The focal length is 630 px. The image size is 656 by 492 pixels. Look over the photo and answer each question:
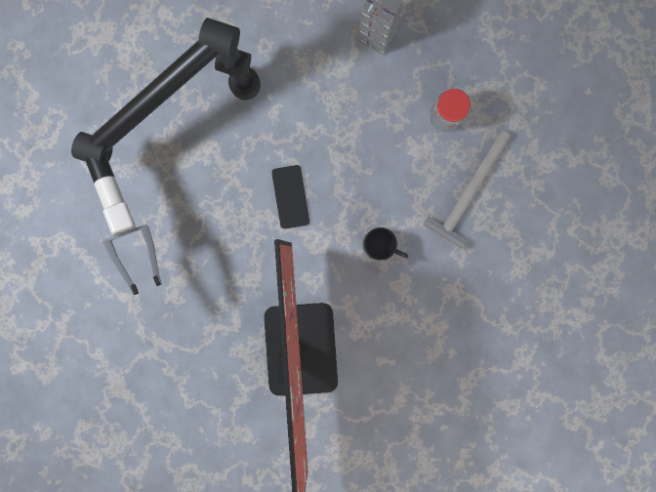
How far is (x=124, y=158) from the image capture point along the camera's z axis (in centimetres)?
155.5

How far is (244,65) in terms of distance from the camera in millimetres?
1346

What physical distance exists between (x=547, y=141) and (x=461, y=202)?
0.873 ft

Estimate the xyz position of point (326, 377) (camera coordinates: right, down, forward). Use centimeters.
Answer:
(-0.4, 32.1, 153.0)

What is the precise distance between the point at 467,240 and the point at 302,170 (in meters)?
0.439

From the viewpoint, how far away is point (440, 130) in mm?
1532

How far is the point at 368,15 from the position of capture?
135.7cm

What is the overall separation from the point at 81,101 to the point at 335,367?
2.995 ft

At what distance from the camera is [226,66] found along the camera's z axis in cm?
133.3

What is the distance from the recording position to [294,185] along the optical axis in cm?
153.9

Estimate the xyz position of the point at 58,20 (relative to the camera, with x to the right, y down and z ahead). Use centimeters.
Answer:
(-67.4, -56.4, 156.3)

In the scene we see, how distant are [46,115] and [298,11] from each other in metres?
0.679

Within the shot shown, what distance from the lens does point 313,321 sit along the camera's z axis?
1532 millimetres

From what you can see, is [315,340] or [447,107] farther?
[315,340]

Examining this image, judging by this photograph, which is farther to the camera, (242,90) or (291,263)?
(242,90)

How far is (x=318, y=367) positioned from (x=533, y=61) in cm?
92.0

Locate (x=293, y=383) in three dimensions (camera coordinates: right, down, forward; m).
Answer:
(-0.066, 0.262, 1.193)

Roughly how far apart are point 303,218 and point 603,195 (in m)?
0.741

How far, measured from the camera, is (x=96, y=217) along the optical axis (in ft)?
5.099

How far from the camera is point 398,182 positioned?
1544 millimetres
